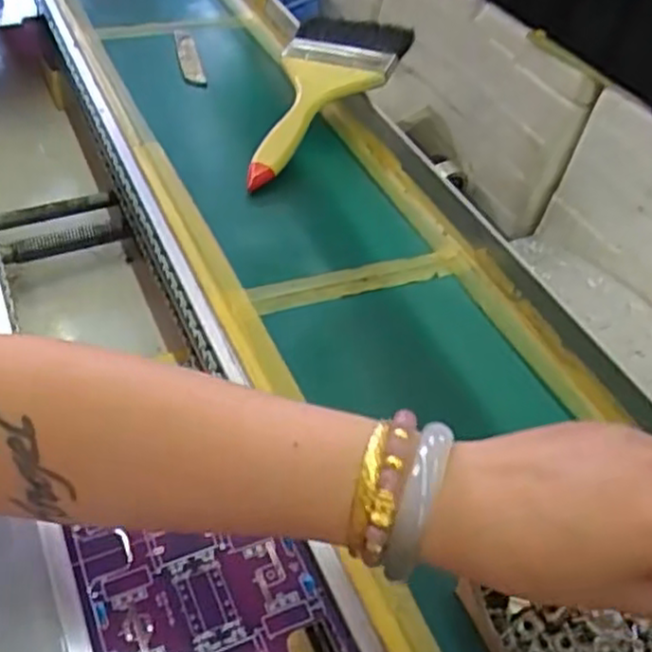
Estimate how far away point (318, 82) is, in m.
0.595
